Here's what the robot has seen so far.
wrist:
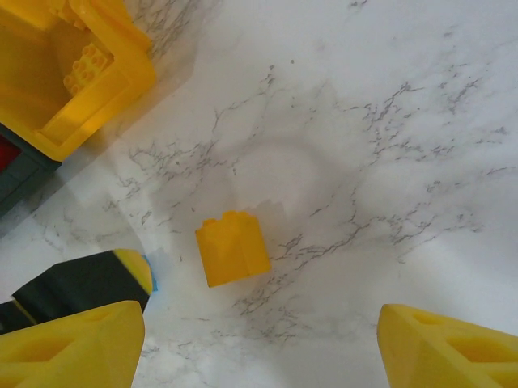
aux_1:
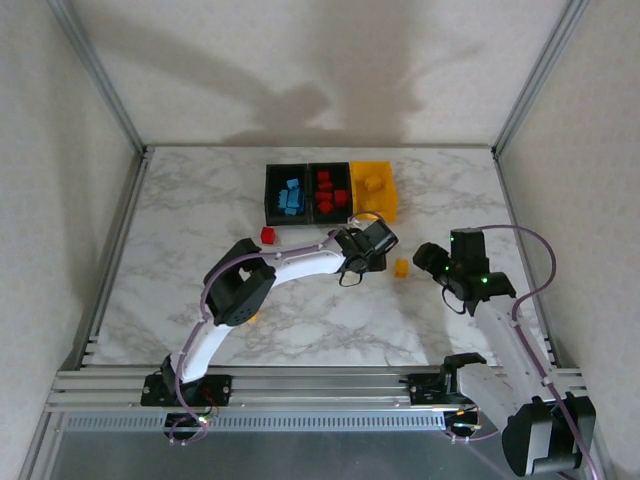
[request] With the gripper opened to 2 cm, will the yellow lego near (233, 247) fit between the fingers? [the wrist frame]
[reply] no
